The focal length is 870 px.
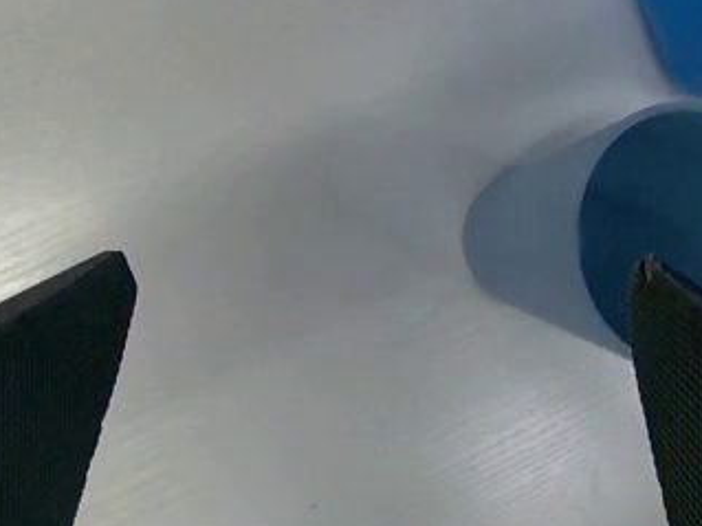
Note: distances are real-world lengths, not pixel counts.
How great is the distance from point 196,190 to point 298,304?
0.063 meters

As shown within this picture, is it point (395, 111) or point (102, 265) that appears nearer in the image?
point (102, 265)

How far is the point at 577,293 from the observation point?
26.0cm

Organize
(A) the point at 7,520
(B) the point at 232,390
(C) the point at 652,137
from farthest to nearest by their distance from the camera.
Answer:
1. (B) the point at 232,390
2. (C) the point at 652,137
3. (A) the point at 7,520

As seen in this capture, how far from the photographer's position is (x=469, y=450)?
0.385 meters

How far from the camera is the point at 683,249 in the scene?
328 millimetres

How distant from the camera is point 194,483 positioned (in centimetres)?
35.8

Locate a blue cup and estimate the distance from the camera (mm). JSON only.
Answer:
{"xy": [685, 221], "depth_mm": 324}

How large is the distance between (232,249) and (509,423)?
145 mm

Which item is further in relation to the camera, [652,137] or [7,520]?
[652,137]

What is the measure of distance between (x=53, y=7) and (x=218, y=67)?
6.8 centimetres

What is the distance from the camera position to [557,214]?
26.6cm

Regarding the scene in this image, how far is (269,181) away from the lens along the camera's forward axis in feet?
1.189

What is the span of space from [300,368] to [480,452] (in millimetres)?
89

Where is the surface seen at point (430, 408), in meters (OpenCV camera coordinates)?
(0.035, 0.062, 0.381)

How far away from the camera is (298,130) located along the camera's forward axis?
1.196 ft

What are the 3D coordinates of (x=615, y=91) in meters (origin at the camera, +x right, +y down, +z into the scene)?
(0.126, -0.082, 0.399)

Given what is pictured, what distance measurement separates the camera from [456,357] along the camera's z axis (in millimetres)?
383
